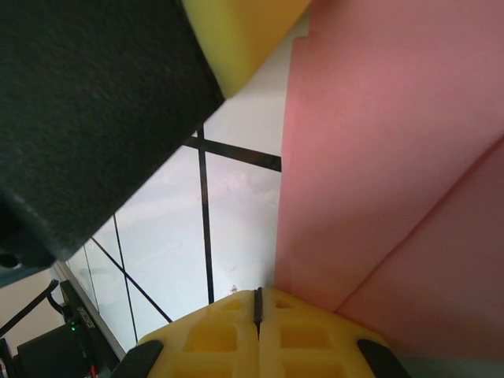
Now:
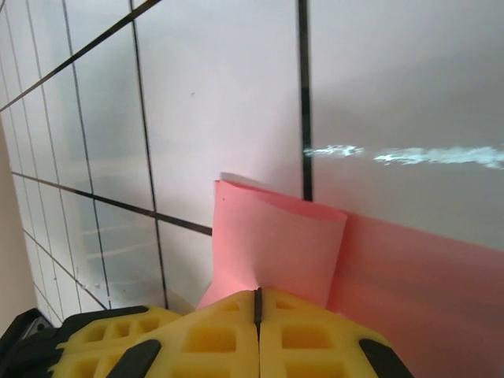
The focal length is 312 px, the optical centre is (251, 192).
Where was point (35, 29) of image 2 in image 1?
out of view
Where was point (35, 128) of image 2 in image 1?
out of view
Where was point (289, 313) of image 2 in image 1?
on the gripper
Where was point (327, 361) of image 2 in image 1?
on the gripper
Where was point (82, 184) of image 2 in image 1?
out of view
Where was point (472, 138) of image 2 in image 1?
out of view
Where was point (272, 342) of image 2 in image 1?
on the gripper
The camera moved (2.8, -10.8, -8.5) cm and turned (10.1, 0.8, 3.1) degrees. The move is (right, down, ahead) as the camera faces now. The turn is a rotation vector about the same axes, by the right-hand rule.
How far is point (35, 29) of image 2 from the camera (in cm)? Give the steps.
In image 1: out of view, so can't triangulate
Depth by eye ≈ 27.5 cm
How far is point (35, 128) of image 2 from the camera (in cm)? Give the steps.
In image 1: out of view, so can't triangulate
Depth by eye ≈ 34.3 cm
